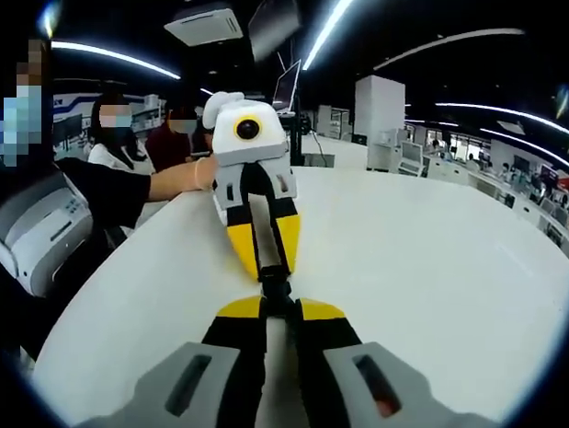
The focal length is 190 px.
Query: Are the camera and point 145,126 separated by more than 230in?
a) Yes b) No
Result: b)
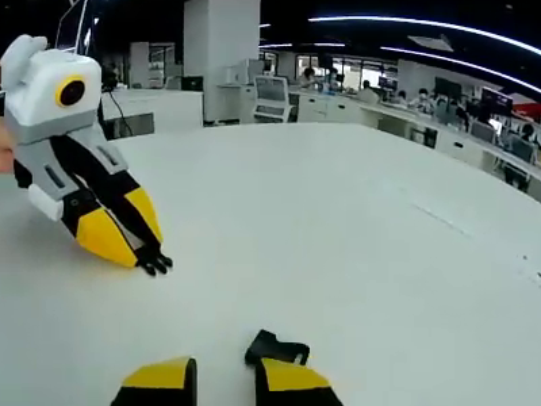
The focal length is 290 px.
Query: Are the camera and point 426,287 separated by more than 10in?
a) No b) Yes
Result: a)
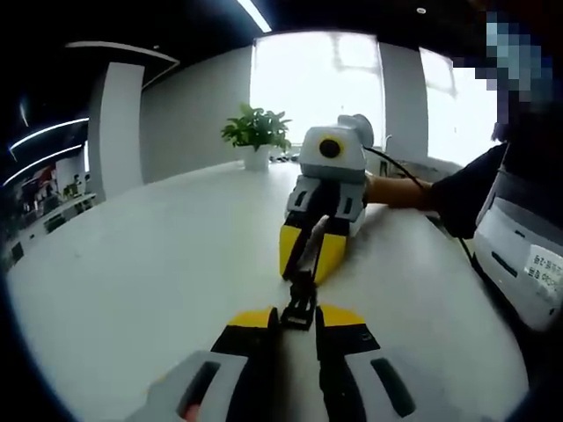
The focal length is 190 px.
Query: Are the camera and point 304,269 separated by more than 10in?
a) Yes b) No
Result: b)
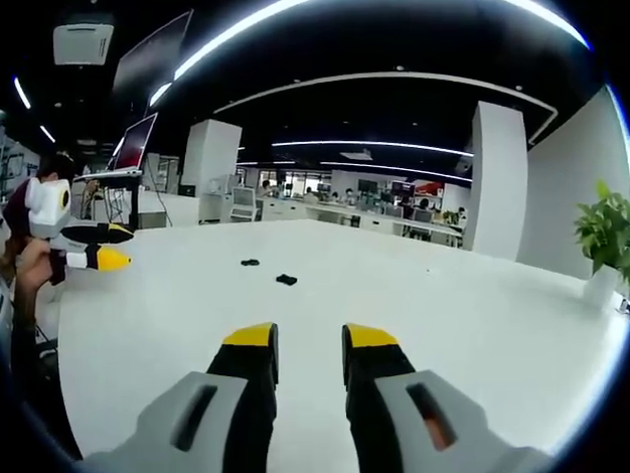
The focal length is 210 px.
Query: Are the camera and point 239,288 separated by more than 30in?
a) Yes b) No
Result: b)
